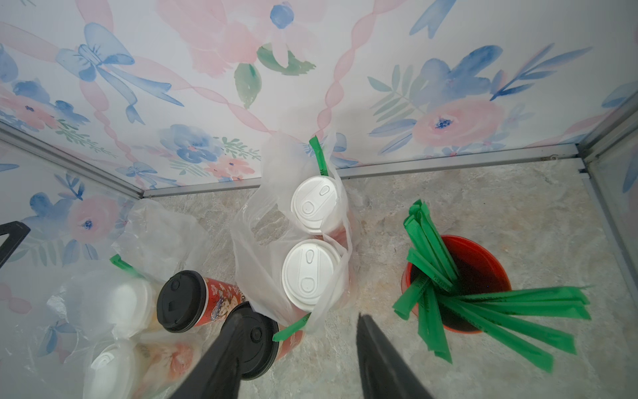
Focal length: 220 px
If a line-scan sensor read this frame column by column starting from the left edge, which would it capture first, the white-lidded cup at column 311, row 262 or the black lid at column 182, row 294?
the black lid
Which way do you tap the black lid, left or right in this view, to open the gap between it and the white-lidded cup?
left
